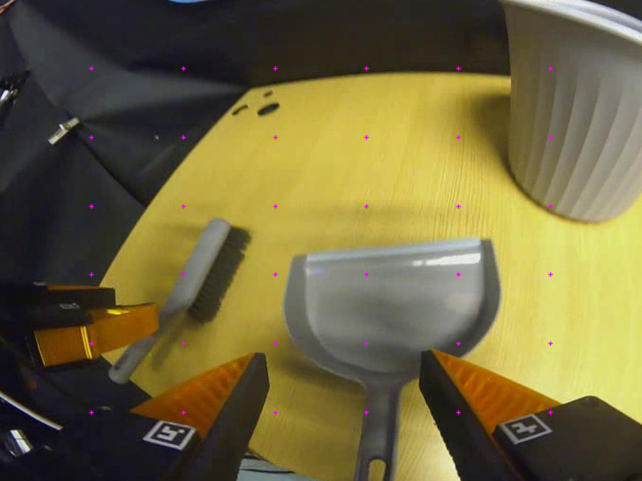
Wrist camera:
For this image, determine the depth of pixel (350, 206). 37.6 cm
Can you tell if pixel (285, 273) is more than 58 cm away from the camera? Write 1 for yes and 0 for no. 0
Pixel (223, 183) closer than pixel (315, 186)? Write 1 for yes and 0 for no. 0
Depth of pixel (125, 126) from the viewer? 63.7 cm
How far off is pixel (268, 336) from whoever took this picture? 30.8 cm
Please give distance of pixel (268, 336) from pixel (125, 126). 73.4 cm
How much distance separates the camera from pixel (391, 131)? 42.5 cm
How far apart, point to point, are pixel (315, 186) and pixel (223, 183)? 17.4 cm
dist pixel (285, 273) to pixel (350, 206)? 12.3 cm
